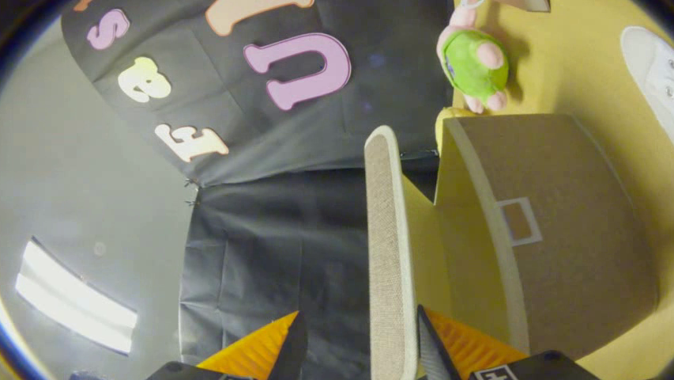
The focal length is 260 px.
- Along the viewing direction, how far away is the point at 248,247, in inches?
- From the viewpoint of this photo, the point at 248,247 is 36.7 inches away.
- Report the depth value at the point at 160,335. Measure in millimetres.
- The distance from the camera to the point at 160,335 is 785 millimetres.
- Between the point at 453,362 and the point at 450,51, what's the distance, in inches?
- The distance from the point at 453,362 to the point at 450,51 is 16.2 inches.
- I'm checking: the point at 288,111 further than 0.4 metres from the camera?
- yes
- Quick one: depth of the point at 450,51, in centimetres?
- The distance from the camera to the point at 450,51 is 30.6 centimetres.
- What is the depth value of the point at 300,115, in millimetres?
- The point at 300,115 sits 897 millimetres from the camera.
